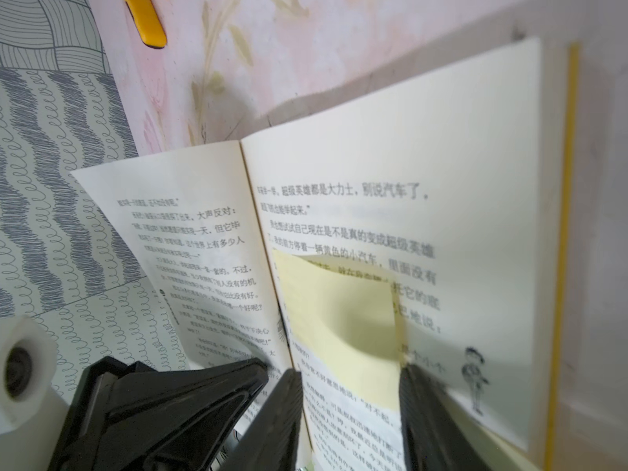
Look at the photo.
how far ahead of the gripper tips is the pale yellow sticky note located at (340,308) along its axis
0.023 meters
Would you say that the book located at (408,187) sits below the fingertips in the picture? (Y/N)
N
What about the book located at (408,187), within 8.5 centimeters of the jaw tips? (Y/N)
Y
